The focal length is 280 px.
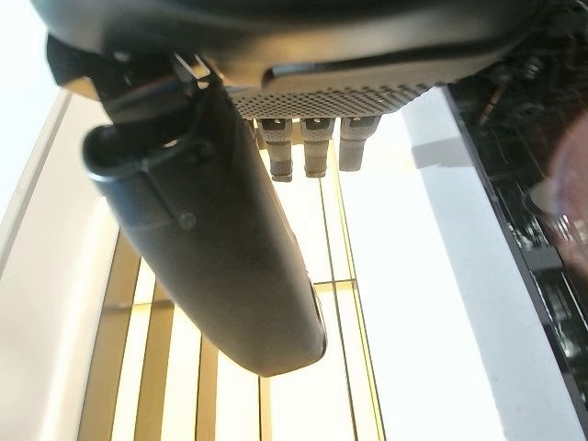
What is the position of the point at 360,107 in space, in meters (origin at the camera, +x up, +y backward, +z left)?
(0.035, -0.080, -0.019)

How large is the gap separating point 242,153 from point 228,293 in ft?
0.109

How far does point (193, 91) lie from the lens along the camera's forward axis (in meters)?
0.047

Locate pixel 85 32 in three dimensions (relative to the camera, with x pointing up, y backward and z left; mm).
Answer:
(29, -41, 31)

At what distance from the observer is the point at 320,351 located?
0.090 metres

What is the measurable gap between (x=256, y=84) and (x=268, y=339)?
6.6 centimetres

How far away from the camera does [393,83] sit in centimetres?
6.2

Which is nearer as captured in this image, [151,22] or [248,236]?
[151,22]

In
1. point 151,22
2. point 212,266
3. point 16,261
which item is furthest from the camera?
point 16,261

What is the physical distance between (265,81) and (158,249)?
4.1 cm

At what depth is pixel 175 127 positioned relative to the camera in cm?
4.7

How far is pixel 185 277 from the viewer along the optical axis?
0.205ft

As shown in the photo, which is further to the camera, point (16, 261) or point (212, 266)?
point (16, 261)

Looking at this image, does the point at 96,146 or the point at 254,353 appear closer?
the point at 96,146

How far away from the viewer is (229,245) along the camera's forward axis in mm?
60

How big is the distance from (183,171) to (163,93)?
1.2 centimetres

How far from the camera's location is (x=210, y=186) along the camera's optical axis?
52mm

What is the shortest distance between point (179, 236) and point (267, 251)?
0.020 meters

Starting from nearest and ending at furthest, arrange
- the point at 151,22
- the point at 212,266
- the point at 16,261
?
1. the point at 151,22
2. the point at 212,266
3. the point at 16,261

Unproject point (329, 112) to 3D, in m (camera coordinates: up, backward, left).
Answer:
(0.036, -0.087, -0.011)

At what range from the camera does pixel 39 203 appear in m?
0.284

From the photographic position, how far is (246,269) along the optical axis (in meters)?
0.065
